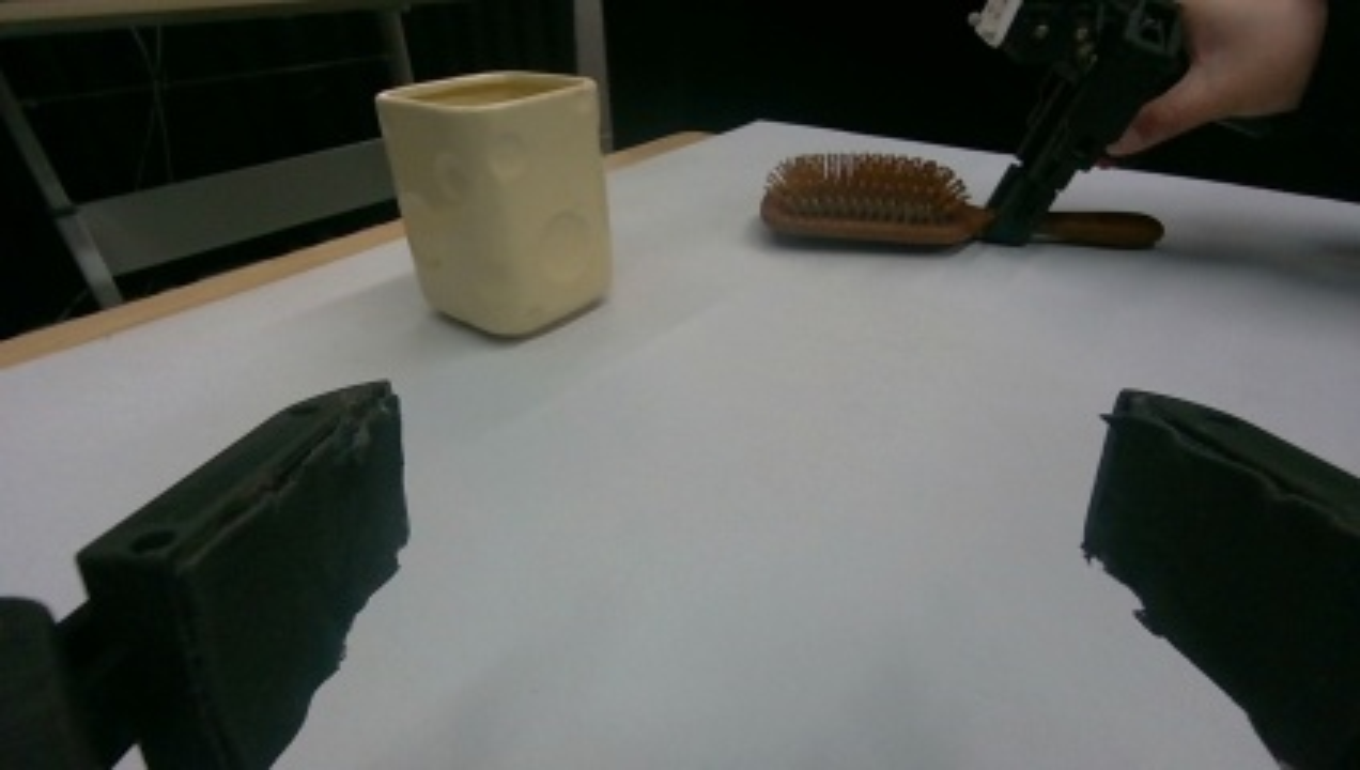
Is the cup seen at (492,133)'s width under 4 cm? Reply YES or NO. NO.
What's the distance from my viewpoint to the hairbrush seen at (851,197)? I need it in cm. 42.3 cm.
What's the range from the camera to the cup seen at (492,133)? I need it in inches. 11.3 in.
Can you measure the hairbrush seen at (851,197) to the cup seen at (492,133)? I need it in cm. 22.7 cm.
